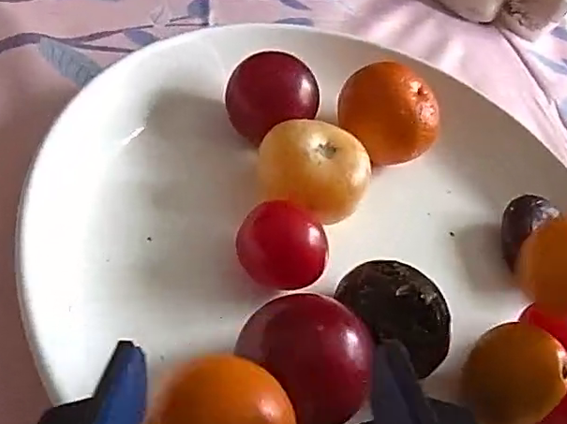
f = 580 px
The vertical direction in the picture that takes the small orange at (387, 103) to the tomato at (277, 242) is down.
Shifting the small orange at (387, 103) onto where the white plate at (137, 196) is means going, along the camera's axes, 3.9 inches left, 1.6 inches down and 1.2 inches back.
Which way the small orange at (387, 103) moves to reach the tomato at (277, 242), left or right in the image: left.
